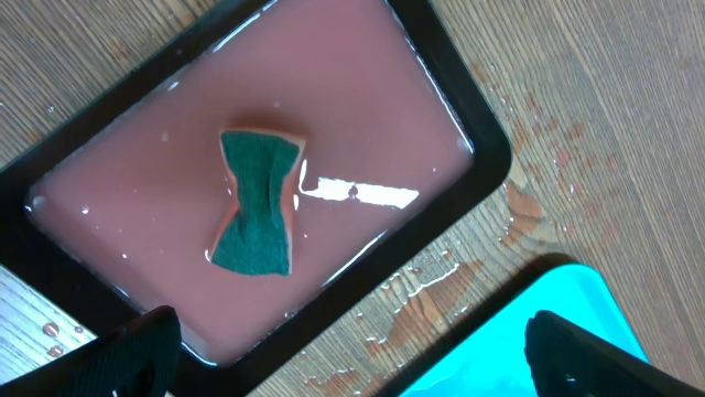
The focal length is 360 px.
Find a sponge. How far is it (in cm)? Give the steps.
Location: (250, 251)
Endpoints: (250, 275), (263, 130)
Size in pixels = sqrt((263 - 250)^2 + (275 - 130)^2) = 146 px
True size: about 9.1 cm
Depth = focal length * true size / size in pixels = 360 * 9.1 / 146 = 22.4 cm
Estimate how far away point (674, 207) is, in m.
0.34
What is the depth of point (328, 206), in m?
0.25
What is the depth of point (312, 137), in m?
0.24
